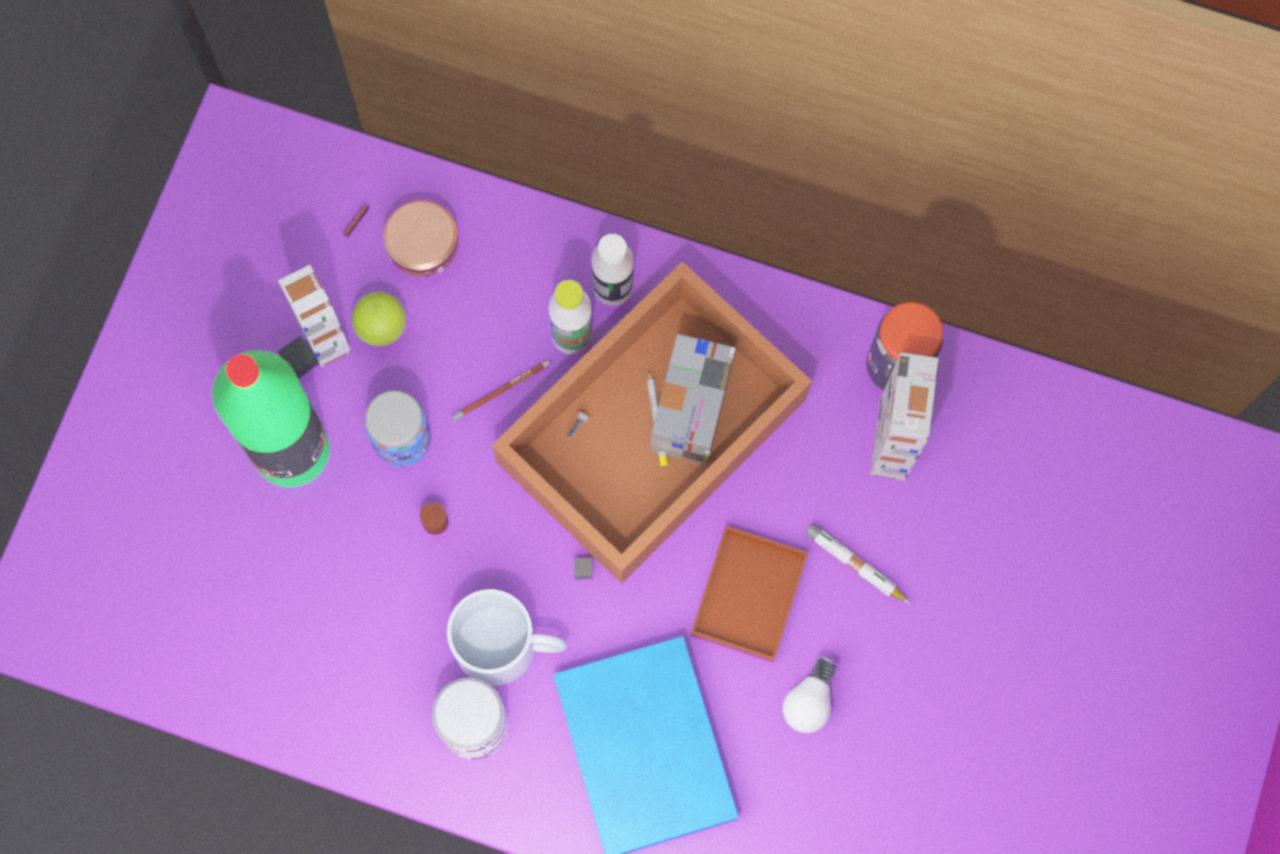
- Depth of point (x=296, y=154) from the viewer?
- 2.39 m.
- Would the box at (x=315, y=315) be more than 1 m from the camera in this shot? True or false?
- True.
- depth from camera for the marker at (x=854, y=562)
- 2.25 m.
- distance from point (x=753, y=396) to the jar at (x=397, y=428)?
- 0.41 m.
- Please report the distance between the lens and point (x=584, y=414).
- 2.29 m.
- Which of point (x=111, y=10) and point (x=753, y=396) is at the greater distance from the camera?
- Point (x=111, y=10).
- From this vantage point, how far off is point (x=650, y=748)?
- 2.17 m.
- At what distance from the camera does the can at (x=421, y=238) appear?
- 2.33 m.
